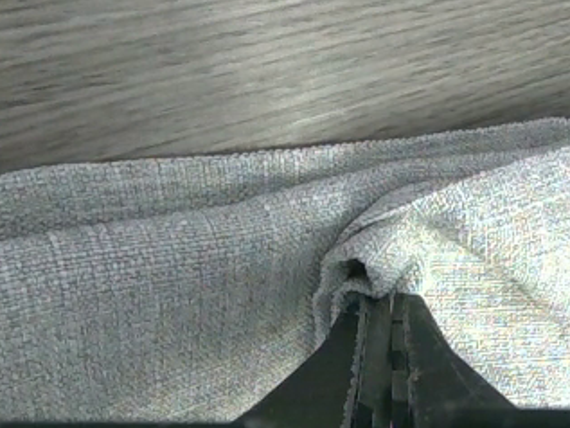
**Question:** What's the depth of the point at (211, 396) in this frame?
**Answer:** Roughly 14.1 cm

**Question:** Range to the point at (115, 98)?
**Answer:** Roughly 12.2 cm

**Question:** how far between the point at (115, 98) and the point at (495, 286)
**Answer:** Roughly 8.6 cm

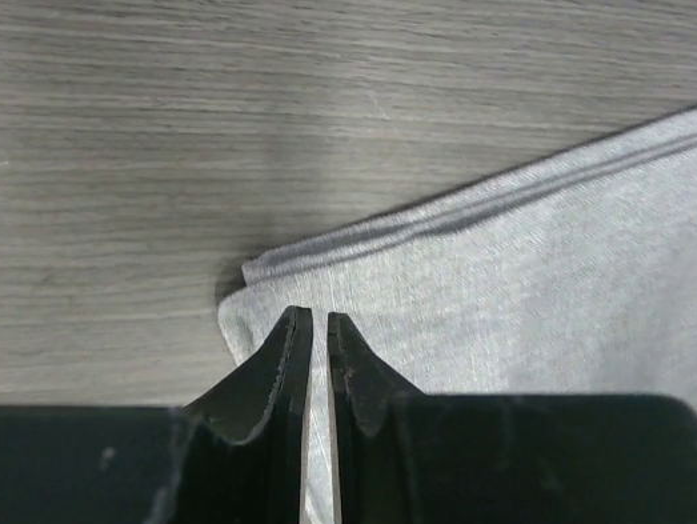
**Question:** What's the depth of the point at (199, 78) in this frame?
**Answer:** Roughly 14.6 cm

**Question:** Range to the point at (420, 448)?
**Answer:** Roughly 3.3 cm

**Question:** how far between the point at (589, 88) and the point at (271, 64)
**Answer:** Roughly 11.1 cm

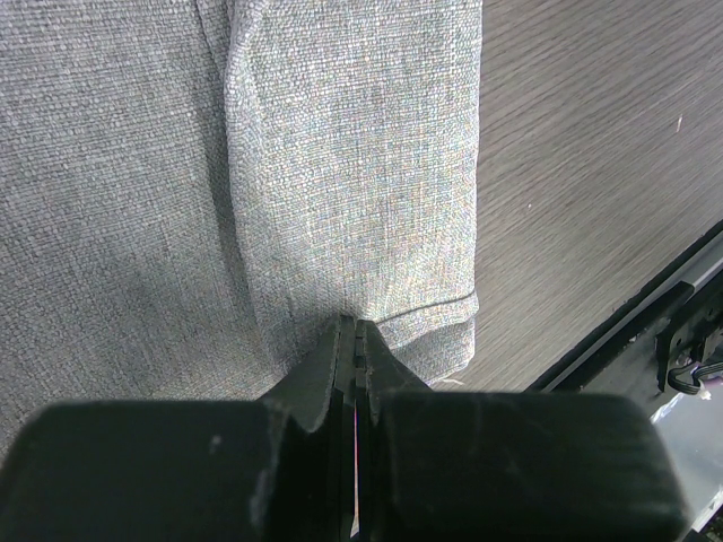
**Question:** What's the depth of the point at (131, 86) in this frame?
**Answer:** Roughly 9.9 cm

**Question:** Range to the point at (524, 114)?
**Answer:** Roughly 16.7 cm

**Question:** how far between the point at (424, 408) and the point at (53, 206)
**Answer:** Roughly 10.3 cm

